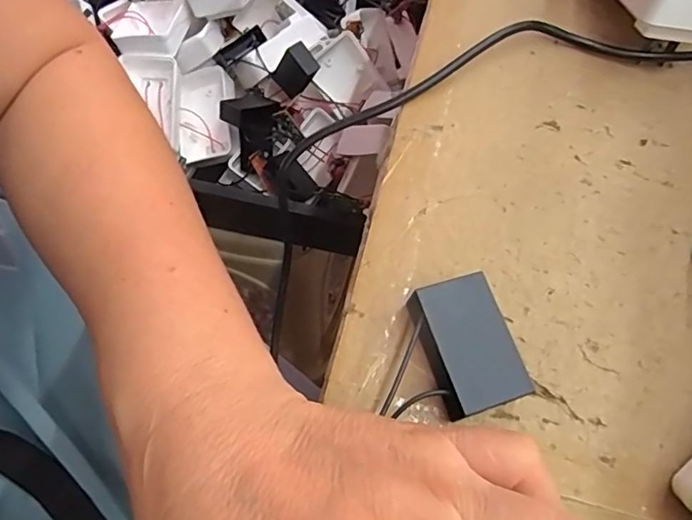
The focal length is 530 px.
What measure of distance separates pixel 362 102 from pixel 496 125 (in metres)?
0.280

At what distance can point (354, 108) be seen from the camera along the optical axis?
51.5cm

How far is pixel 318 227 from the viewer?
1.558 ft

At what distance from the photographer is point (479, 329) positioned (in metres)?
0.195

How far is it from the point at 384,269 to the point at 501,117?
10.3 cm

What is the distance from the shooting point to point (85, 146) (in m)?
0.203

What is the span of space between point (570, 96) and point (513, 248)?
9.5 centimetres

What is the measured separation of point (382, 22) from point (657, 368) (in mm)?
477

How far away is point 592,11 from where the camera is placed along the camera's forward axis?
0.294 metres

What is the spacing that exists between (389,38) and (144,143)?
42.5cm

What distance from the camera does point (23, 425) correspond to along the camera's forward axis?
1.010 ft

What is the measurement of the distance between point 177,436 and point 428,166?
157mm

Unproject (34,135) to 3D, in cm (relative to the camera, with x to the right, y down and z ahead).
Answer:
(-11.9, -4.8, 20.2)

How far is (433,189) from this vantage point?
0.773ft

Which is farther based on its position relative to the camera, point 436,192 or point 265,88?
point 265,88

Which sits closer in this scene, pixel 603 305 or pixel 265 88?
pixel 603 305

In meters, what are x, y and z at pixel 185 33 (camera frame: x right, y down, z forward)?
(-0.159, -0.224, 0.523)

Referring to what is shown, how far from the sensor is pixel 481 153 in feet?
0.814

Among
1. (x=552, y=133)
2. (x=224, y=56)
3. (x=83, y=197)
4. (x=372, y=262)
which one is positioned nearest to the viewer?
(x=83, y=197)

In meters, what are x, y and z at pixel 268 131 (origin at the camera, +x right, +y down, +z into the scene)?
(-0.070, -0.116, 0.477)

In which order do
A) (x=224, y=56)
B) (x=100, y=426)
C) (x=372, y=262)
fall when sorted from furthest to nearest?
(x=224, y=56), (x=100, y=426), (x=372, y=262)

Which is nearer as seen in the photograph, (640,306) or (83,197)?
(83,197)

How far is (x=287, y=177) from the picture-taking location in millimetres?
485
